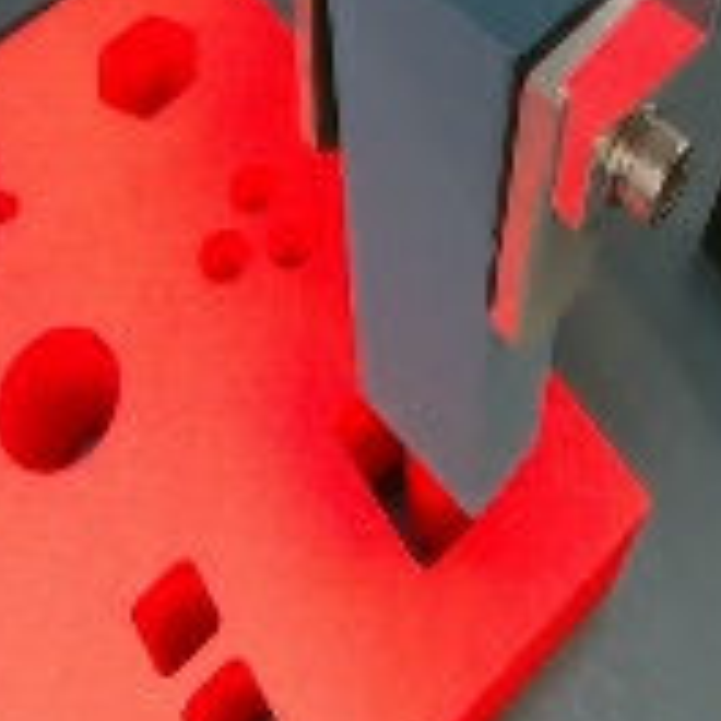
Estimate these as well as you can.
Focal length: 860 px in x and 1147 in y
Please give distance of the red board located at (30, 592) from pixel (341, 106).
Around 13.7 centimeters, point to point.
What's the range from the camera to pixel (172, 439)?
It's about 23.7 centimeters away.
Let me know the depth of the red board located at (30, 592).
Looks like 22.3 centimeters.
